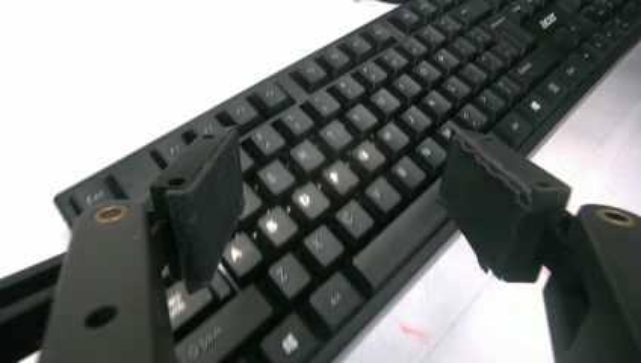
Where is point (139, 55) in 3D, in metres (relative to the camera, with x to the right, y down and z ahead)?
(-0.117, -0.082, 0.211)

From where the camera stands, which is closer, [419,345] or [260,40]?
[419,345]

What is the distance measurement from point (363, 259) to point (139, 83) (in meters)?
0.169

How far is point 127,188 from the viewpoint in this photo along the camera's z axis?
144 millimetres

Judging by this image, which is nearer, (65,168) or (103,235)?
(103,235)

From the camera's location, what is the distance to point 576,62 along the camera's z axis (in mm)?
217

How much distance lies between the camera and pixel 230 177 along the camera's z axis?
0.098 m

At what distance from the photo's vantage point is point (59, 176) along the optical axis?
16.3 centimetres

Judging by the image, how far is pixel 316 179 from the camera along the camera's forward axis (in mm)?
157

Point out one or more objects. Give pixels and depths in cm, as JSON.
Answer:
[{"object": "letter keys", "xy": [340, 177], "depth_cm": 15.5}]

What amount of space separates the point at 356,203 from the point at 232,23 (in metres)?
0.172

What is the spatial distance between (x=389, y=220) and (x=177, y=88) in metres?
0.149

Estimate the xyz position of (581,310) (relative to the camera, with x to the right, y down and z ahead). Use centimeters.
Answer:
(5.3, 2.6, 6.6)

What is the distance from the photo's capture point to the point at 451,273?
15.8 cm

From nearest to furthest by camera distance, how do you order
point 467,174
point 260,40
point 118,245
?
point 118,245 < point 467,174 < point 260,40

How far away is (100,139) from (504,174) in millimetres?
191

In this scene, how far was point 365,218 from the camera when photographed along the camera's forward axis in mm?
147

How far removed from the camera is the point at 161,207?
76mm
